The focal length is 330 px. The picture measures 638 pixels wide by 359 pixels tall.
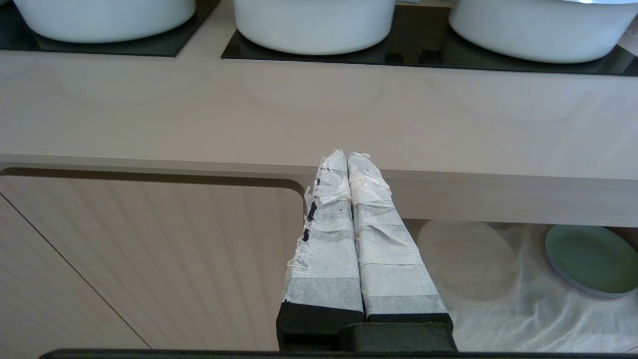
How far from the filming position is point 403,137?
1.391 ft

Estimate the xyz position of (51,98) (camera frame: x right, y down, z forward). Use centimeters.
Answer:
(-38.7, -12.5, 46.6)

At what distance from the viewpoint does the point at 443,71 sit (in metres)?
0.559

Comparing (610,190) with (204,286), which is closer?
(610,190)

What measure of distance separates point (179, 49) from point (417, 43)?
44.7 centimetres

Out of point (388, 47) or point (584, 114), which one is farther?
point (388, 47)

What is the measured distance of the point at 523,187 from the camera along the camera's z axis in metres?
0.398

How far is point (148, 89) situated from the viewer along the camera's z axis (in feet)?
1.596

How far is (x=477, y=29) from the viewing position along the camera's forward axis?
611 millimetres

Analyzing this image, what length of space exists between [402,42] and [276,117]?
0.345 m

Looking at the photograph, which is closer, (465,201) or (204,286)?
(465,201)

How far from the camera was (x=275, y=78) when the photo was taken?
0.518m

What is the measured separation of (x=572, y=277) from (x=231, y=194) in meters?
0.783

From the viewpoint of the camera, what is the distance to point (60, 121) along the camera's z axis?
1.408ft

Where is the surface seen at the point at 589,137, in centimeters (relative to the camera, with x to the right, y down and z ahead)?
(36.8, -6.5, 44.0)

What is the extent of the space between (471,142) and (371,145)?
13.2 cm

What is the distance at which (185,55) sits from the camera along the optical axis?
56.7 cm
